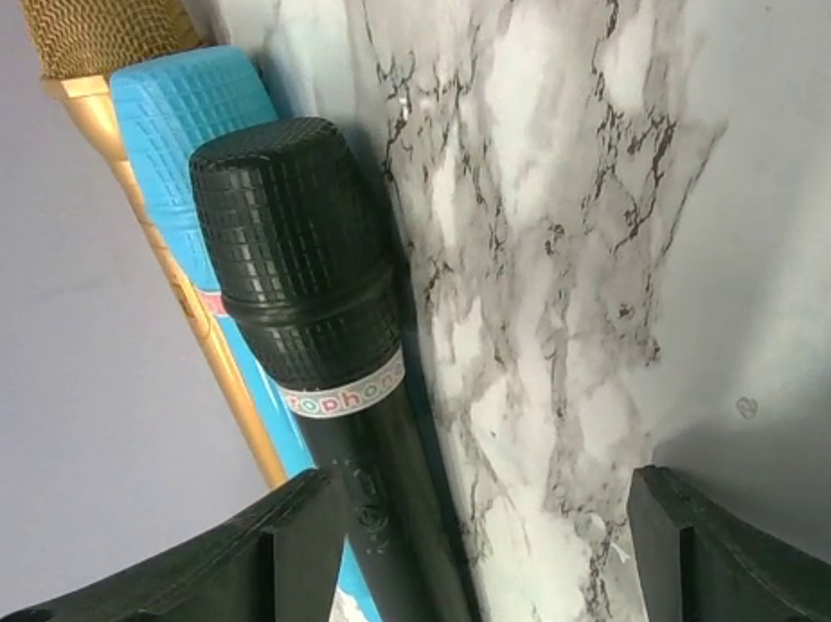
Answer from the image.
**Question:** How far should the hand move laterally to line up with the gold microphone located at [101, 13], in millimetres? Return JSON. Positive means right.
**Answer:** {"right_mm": -103}

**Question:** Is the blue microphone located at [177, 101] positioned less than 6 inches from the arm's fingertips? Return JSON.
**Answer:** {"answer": true}

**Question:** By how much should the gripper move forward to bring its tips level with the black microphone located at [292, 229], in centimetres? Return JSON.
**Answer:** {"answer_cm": 5.2}

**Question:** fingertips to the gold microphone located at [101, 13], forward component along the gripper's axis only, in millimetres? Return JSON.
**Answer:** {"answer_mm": 114}

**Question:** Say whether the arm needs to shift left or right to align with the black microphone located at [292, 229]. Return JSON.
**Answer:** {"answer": "left"}

